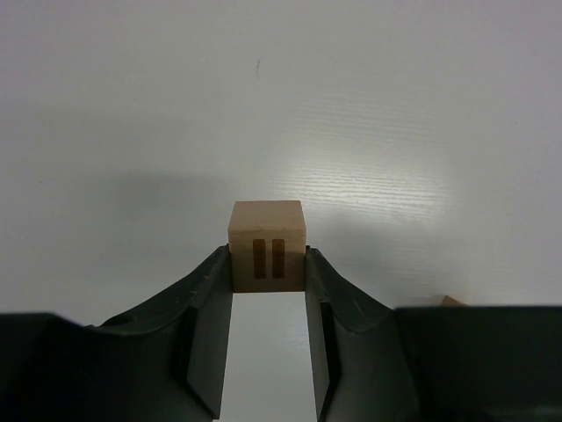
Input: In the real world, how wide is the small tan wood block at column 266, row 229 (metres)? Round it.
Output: 0.03 m
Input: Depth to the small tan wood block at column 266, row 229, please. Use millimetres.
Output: 133 mm
